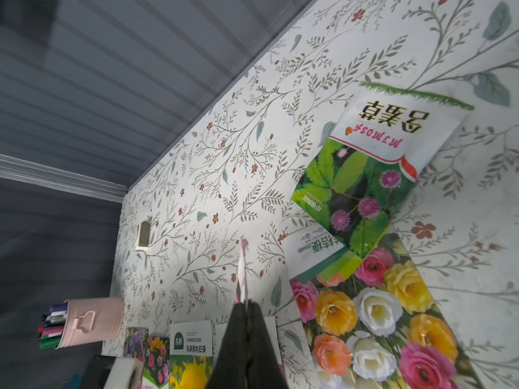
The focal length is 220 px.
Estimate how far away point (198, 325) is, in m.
0.338
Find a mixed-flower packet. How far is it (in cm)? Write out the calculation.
Location: (380, 336)
Opposite edges: (316, 367), (438, 309)
Apparent size = √((438 - 316)² + (367 - 309)²) = 135 px
Physical size ≈ 11.5 cm
Depth = focal length × physical size / apparent size = 220 × 11.5 / 135 = 18.7 cm
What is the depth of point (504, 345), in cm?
13.8
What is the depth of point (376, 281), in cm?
19.3
